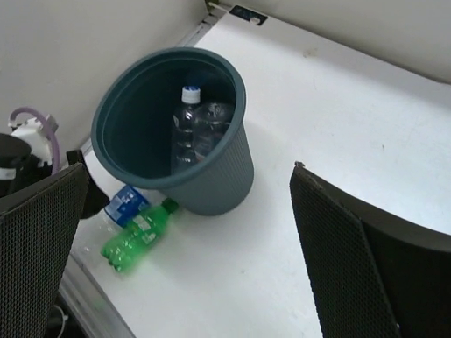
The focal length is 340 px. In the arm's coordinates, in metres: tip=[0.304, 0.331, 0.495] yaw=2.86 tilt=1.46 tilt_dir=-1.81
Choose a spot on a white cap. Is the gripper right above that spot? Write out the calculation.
White cap: pixel (190, 92)
Going straight down, the gripper lands at: (295, 301)
Error right in the picture ≈ -0.112 m
Error up in the picture ≈ 0.296 m
Picture right, in the arm's axes = (cos(yaw), sin(yaw)) = (cos(2.86), sin(2.86)) = (-0.961, 0.278)
Picture up, in the arm's axes = (-sin(yaw), cos(yaw)) = (-0.278, -0.961)
Move = error right * picture right + error up * picture up = -0.112 * (-0.961, 0.278) + 0.296 * (-0.278, -0.961) = (0.025, -0.316) m
Target = tip + move = (0.304, 0.331) + (0.025, -0.316) = (0.329, 0.015) m
Distance to move = sqrt(0.025^2 + (-0.316)^2) = 0.317 m
Lined up (within 0.02 m)? 0.317 >= 0.02, so no
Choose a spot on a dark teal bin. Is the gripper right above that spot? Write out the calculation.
Dark teal bin: pixel (132, 125)
Going straight down, the gripper lands at: (295, 301)
Error right in the picture ≈ -0.215 m
Error up in the picture ≈ 0.254 m
Picture right, in the arm's axes = (cos(yaw), sin(yaw)) = (cos(2.86), sin(2.86)) = (-0.961, 0.278)
Picture up, in the arm's axes = (-sin(yaw), cos(yaw)) = (-0.278, -0.961)
Move = error right * picture right + error up * picture up = -0.215 * (-0.961, 0.278) + 0.254 * (-0.278, -0.961) = (0.136, -0.304) m
Target = tip + move = (0.304, 0.331) + (0.136, -0.304) = (0.440, 0.027) m
Distance to move = sqrt(0.136^2 + (-0.304)^2) = 0.333 m
Lined up (within 0.02 m)? 0.333 >= 0.02, so no
